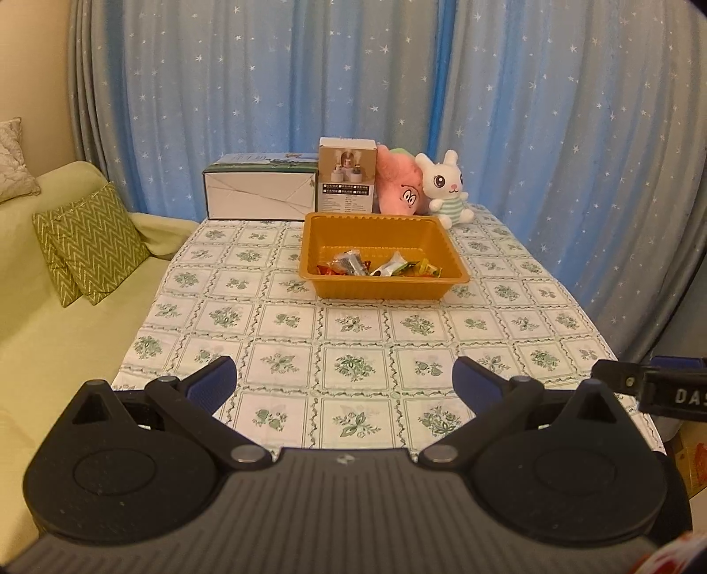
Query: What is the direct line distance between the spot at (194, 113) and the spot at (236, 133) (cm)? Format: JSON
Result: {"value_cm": 21.0}
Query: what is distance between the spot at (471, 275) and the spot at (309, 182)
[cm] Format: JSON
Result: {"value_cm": 40.8}
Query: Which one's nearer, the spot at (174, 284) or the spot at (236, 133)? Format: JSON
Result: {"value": "spot at (174, 284)"}
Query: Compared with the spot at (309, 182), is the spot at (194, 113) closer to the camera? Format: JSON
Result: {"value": false}
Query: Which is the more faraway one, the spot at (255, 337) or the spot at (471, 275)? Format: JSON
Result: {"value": "spot at (471, 275)"}
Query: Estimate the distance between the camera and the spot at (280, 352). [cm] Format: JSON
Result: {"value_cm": 44.6}
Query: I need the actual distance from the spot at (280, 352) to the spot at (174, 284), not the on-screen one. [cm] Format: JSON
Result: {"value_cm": 26.2}
